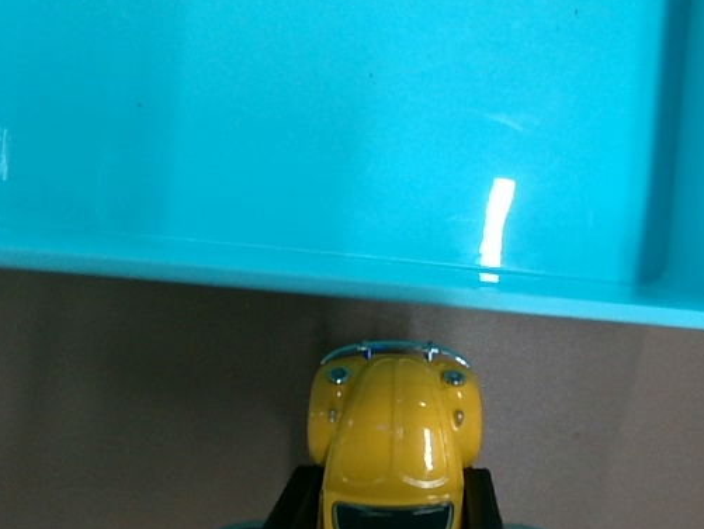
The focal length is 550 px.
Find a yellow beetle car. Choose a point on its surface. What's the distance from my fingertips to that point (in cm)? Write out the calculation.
Where the fingertips would meet: at (391, 499), depth ≈ 16.4 cm
Yellow beetle car: at (395, 405), depth ≈ 13.6 cm
Ahead = object depth − fingertip depth = 13.6 − 16.4 = -2.8 cm
Right of the fingertips ≈ 0.3 cm
Down from the fingertips ≈ -3.4 cm
Total distance = √(ahead² + right² + down²) = √((-2.8)² + 0.3² + (-3.4)²) = 4.4 cm
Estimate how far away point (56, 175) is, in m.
0.190
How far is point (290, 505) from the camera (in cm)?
13.6
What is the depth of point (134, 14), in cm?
19.2
